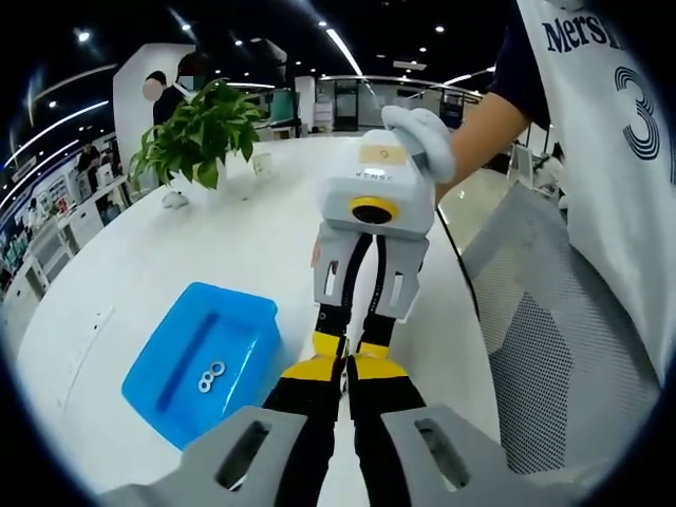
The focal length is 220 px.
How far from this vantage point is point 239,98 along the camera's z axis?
424 mm

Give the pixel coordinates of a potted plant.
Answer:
[195, 132]

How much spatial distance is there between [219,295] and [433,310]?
0.844 feet

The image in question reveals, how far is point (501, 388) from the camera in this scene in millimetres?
186

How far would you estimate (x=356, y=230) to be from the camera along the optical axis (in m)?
0.165

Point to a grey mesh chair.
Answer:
(560, 349)

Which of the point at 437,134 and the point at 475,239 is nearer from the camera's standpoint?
the point at 437,134

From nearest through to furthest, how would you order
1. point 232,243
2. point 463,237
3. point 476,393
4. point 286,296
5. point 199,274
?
1. point 476,393
2. point 286,296
3. point 199,274
4. point 232,243
5. point 463,237

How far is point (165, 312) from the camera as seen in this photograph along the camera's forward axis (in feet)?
0.801

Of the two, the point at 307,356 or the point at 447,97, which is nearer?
the point at 307,356

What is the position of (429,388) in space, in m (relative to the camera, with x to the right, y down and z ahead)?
(0.085, 0.131, 0.178)

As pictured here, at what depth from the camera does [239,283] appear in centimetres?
29.9

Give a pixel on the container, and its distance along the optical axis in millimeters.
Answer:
(169, 359), 171 millimeters

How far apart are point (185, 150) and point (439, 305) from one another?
58.9 centimetres

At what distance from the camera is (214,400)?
158 millimetres

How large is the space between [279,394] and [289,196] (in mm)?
531

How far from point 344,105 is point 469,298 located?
677.3 cm

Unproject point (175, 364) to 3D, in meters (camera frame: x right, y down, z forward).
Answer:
(-0.189, 0.125, 0.177)

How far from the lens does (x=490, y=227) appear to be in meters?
0.288

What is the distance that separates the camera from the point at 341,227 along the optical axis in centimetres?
16.5
